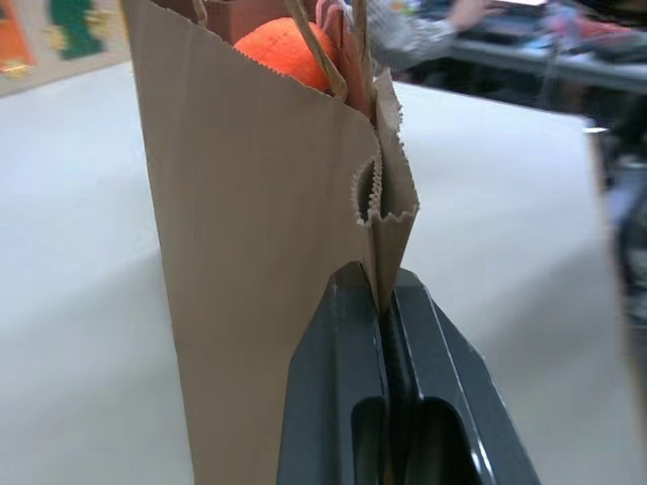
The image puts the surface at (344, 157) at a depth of 90 mm.
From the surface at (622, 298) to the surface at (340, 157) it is 292 mm.
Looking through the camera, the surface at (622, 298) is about 281 mm away.
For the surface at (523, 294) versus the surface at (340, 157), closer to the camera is the surface at (340, 157).
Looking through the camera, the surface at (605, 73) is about 853 mm away.
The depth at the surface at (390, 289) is 72 mm.
